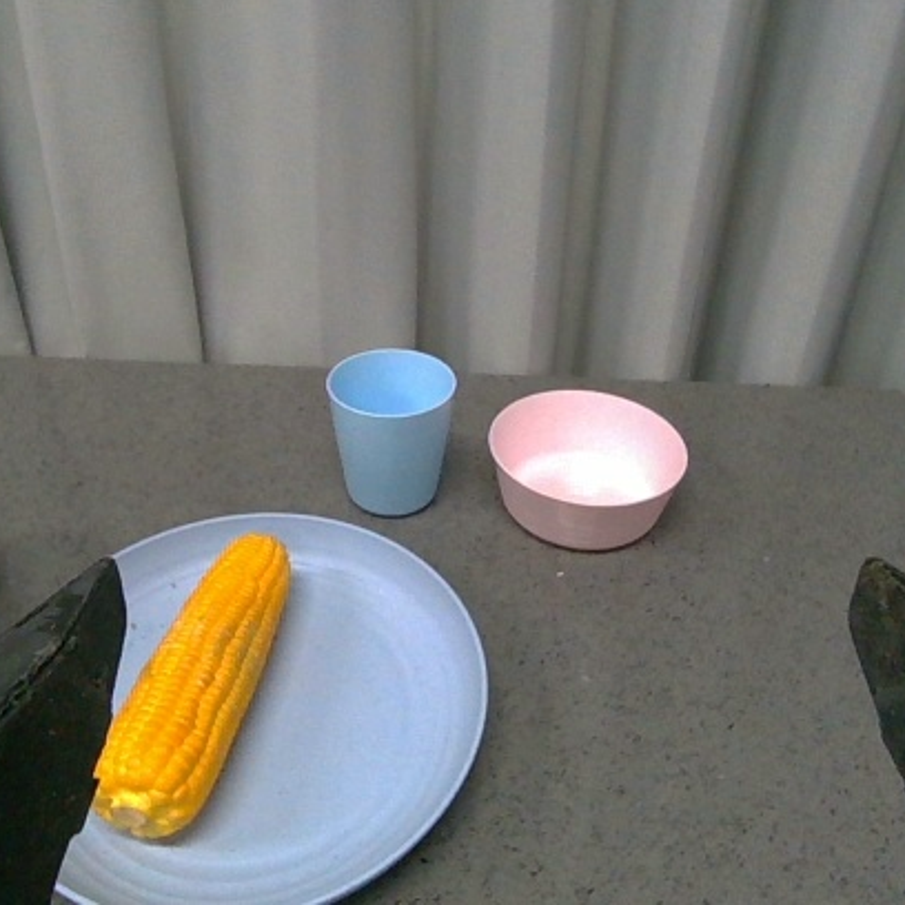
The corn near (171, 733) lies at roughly 35.5 cm from the camera.
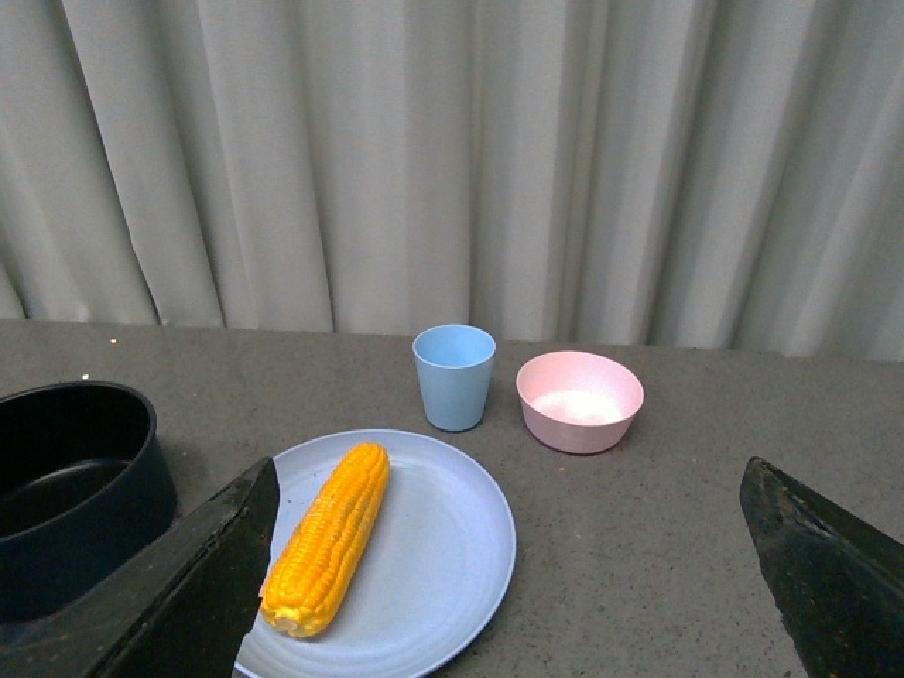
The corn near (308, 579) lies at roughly 34.6 cm from the camera.
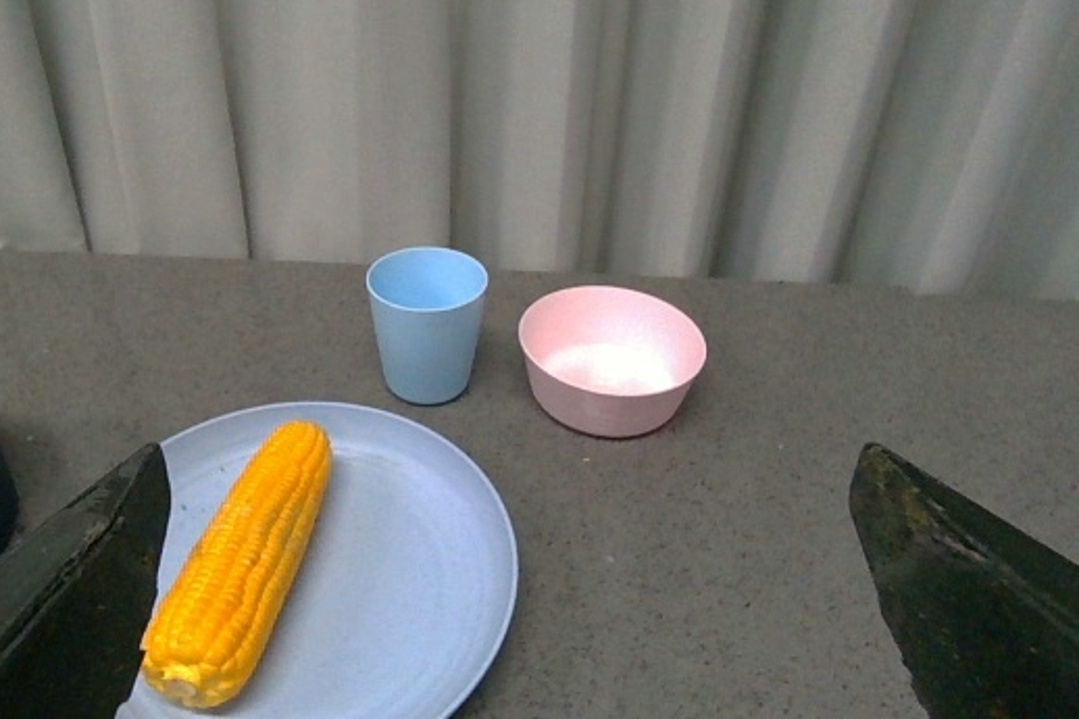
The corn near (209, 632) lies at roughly 34.2 cm from the camera.
